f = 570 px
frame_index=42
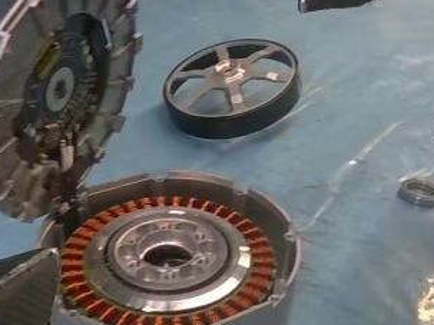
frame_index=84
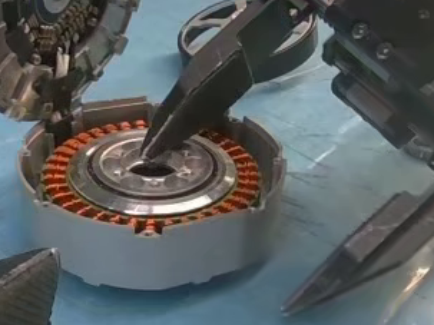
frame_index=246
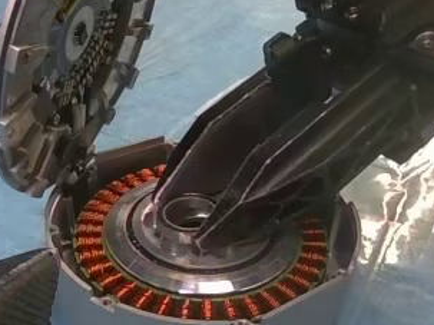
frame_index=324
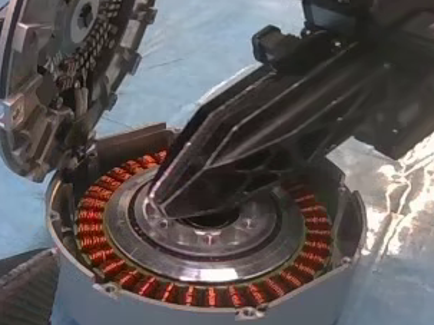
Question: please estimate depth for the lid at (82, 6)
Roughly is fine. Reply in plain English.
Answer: Depth: 15 cm.

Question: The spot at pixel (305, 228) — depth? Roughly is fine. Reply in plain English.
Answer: I'd say 17 cm.

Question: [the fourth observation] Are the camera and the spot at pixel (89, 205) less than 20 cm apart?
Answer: Yep

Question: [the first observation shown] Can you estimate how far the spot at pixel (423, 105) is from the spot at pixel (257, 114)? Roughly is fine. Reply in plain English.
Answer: Best guess: 12 cm.

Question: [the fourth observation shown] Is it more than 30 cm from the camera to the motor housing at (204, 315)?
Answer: Nope

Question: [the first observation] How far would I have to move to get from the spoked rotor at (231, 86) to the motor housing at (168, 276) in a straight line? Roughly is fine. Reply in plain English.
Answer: About 17 cm, straight-line.

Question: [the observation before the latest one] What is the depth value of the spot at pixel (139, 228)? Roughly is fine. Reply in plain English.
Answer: Somewhere near 17 cm.

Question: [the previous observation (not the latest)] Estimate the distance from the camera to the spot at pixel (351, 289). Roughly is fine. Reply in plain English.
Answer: I'd estimate 18 cm.

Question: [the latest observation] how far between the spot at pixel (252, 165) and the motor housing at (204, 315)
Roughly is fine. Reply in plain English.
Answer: Around 4 cm, point to point.

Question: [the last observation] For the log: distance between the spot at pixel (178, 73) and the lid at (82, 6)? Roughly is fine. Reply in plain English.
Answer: Looks like 17 cm.

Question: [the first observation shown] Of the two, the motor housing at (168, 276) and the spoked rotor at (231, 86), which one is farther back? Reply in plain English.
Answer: The spoked rotor is farther.

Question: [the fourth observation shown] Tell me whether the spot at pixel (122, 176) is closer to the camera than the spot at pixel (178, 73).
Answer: Yep

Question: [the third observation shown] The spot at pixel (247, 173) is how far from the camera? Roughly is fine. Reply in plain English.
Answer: Estimated at 16 cm.

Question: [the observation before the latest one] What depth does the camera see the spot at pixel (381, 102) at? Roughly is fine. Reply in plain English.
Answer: Roughly 15 cm from the viewpoint.

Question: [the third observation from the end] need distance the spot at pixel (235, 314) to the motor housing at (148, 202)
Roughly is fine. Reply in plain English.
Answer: About 5 cm apart.

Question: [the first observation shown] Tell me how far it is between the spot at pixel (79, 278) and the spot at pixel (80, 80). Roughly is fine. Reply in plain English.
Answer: My estimate is 7 cm.

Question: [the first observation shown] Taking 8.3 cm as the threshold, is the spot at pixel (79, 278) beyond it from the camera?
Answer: Yep

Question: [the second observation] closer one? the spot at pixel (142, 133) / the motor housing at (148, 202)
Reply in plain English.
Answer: Looks like the motor housing at (148, 202).

